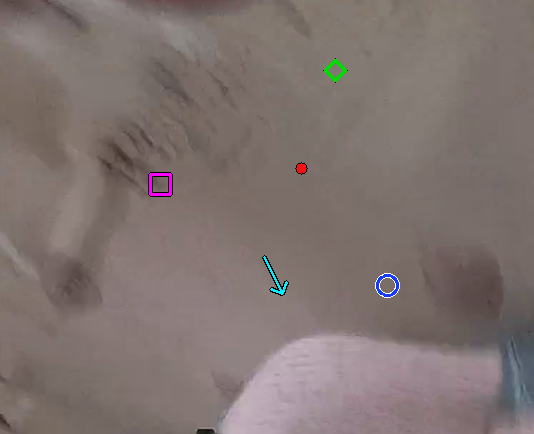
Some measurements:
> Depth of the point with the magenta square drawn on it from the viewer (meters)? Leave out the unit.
0.274
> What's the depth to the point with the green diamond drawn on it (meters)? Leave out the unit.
0.231
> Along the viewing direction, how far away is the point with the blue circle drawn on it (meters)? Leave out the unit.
0.301
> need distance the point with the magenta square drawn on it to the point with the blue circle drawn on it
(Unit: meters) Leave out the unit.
0.169
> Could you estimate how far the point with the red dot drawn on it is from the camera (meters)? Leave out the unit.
0.256
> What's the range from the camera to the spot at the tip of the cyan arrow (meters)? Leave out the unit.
0.329
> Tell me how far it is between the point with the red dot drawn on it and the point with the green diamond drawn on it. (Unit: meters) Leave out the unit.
0.061
